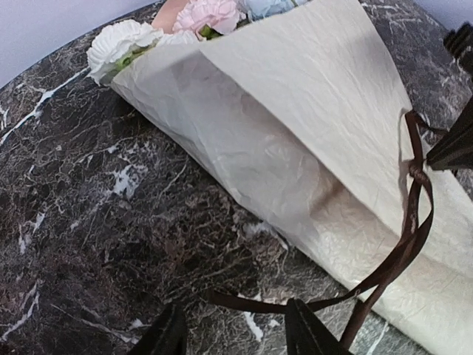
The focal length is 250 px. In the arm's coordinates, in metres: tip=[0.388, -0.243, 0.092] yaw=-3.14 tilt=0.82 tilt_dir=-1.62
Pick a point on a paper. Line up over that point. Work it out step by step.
Paper: at (293, 121)
Where the gripper would land: (229, 299)
Offset right in the picture ≈ 0.026 m
Offset up in the picture ≈ 0.080 m
Picture right, in the arm's axes = (cos(yaw), sin(yaw)) = (cos(-3.14), sin(-3.14)) = (-1.000, -0.002)
Picture up, in the arm's axes = (-sin(yaw), cos(yaw)) = (0.002, -1.000)
Move = offset right · picture right + offset up · picture up = 0.026 · (-1.000, -0.002) + 0.080 · (0.002, -1.000) = (-0.026, -0.080) m
Target = tip + move = (0.388, -0.243) + (-0.026, -0.080) = (0.362, -0.323) m
Distance to move = √((-0.026)² + (-0.080)²) = 0.084 m
Already lined up (within 0.02 m)? 0.084 ≥ 0.02, so no
